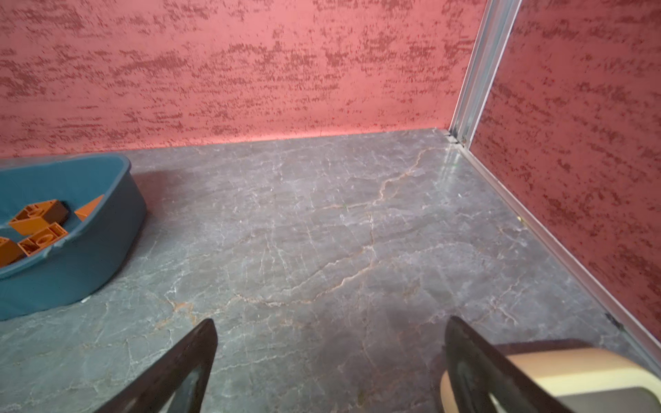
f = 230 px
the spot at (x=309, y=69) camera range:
392 millimetres.
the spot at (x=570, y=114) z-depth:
272 millimetres.
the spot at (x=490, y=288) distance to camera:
207 millimetres.
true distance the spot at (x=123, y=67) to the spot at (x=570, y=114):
634 millimetres.
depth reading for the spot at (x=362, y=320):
192 millimetres.
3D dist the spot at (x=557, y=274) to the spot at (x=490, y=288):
68 millimetres.
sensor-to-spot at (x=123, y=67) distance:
376 millimetres.
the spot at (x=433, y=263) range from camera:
227 millimetres.
